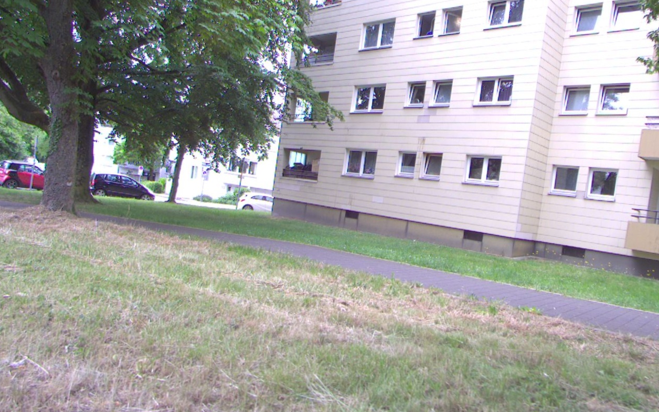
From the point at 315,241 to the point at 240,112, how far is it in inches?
283

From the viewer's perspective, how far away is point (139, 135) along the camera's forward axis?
25.3 metres

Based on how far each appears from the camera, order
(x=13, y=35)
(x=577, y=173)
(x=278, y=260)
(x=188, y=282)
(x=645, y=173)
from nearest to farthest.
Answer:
(x=188, y=282), (x=278, y=260), (x=13, y=35), (x=645, y=173), (x=577, y=173)

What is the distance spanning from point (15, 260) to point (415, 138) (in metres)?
15.2

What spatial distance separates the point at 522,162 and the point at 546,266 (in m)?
3.58

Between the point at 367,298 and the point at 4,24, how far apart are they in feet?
28.7

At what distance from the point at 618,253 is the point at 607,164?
2756mm

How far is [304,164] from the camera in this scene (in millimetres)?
27268

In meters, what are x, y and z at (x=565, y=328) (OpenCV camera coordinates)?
(3.09, 1.55, 6.44)

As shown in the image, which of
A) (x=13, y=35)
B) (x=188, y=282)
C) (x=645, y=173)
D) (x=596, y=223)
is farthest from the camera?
(x=596, y=223)

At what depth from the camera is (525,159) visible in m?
16.2

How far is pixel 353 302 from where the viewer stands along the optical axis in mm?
6638

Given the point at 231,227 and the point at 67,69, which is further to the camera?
the point at 231,227

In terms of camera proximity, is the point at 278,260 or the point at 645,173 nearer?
the point at 278,260

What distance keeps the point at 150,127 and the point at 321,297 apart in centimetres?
1612

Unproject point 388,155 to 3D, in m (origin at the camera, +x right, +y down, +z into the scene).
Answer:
(2.40, -1.98, 20.79)

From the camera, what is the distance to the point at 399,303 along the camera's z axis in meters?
6.96

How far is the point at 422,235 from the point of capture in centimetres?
1918

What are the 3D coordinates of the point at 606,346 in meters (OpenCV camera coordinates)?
(3.24, 1.58, 5.68)

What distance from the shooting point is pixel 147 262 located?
763cm

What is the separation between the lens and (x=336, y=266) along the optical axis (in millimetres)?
9766

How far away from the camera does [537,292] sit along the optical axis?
9.37 meters

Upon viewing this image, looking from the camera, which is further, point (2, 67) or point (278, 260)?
point (2, 67)
